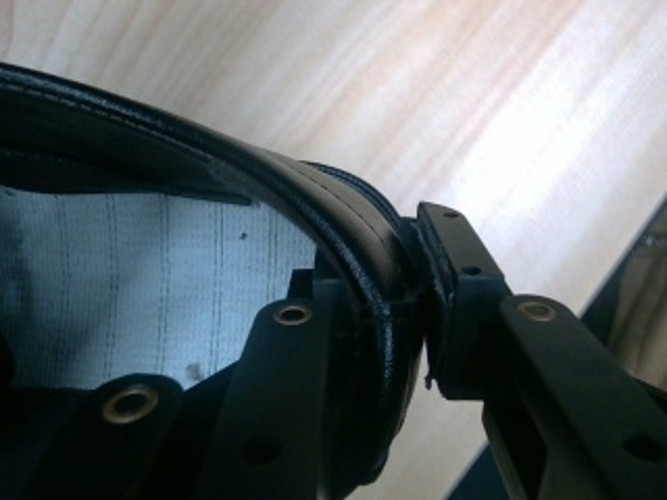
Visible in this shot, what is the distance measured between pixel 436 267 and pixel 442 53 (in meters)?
0.125

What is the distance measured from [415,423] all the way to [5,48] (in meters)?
0.208

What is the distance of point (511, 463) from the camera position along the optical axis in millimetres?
69

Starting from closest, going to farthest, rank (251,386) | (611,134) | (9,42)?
1. (251,386)
2. (9,42)
3. (611,134)

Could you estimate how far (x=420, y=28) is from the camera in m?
0.177

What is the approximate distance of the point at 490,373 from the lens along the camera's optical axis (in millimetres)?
78

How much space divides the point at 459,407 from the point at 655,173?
0.133 m

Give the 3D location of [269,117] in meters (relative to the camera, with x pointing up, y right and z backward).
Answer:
(0.051, -0.024, -0.173)

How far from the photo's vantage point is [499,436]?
74 mm

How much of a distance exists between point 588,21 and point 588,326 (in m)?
0.164

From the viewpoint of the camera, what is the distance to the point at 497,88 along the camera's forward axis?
18.1 cm

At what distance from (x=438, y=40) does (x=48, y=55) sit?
145 millimetres

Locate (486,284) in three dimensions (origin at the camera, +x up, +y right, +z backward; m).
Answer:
(-0.006, 0.026, -0.077)

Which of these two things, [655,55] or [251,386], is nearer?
[251,386]

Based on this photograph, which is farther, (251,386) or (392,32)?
(392,32)

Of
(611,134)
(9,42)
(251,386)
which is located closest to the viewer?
(251,386)

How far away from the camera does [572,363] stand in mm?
61

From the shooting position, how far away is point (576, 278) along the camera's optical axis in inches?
7.40

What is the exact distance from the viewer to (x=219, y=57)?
0.560ft

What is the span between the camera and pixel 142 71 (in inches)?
6.64

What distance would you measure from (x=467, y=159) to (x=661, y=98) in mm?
93

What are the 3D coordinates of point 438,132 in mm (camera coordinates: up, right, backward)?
(47, 42, -179)
